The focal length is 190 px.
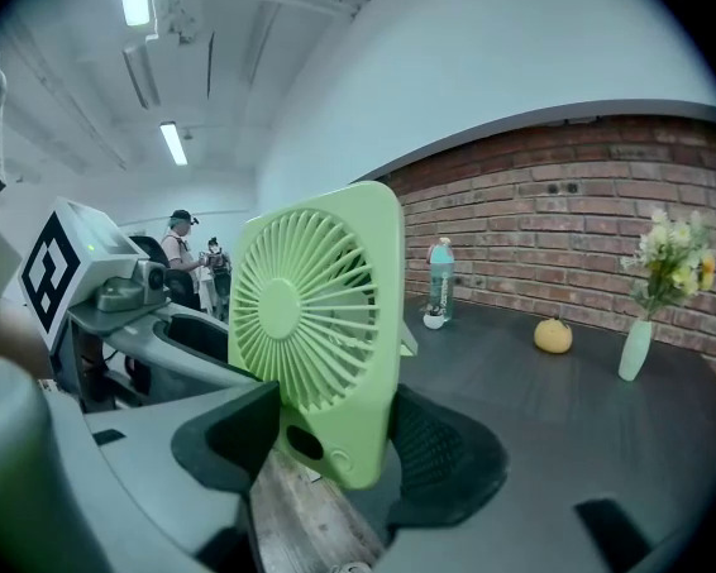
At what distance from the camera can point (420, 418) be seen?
0.06 metres

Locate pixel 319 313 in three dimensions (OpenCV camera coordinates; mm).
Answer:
(-18, 12, 87)

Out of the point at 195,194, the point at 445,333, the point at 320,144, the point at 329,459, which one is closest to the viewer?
the point at 329,459

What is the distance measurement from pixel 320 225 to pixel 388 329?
5.8 cm

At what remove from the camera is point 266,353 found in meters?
0.09

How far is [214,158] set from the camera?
2806 mm

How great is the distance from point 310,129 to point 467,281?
1.73 m

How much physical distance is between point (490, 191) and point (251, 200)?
444.5 cm

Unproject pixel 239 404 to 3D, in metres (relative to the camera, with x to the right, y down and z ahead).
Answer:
(-0.044, 0.045, 0.057)

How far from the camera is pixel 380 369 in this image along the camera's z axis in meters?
0.07

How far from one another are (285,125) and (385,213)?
2.78 meters

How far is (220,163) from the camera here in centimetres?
309.3

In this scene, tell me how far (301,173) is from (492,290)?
72.18 inches

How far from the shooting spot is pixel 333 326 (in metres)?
0.09

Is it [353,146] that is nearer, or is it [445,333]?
[445,333]

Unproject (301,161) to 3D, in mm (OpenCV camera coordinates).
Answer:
(-524, -1231, 1633)

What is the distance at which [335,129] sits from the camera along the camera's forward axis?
3.706 feet

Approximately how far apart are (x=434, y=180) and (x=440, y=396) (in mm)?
903

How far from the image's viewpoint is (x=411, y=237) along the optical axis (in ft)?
3.29

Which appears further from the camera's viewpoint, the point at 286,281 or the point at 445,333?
the point at 445,333

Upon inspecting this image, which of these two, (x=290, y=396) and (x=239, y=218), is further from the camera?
(x=239, y=218)

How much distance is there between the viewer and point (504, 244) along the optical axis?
0.65 metres

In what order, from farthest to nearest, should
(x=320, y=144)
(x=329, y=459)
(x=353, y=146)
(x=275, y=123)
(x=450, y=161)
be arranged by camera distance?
(x=275, y=123), (x=320, y=144), (x=353, y=146), (x=450, y=161), (x=329, y=459)
